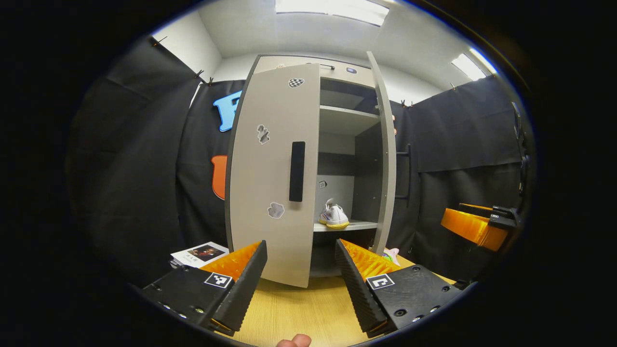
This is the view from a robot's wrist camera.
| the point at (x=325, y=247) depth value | 25.5 inches. |
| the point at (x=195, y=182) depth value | 31.4 inches. |
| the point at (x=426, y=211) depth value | 40.5 inches. |
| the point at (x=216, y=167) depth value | 34.3 inches. |
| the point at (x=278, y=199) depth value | 14.7 inches. |
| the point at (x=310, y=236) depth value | 14.0 inches. |
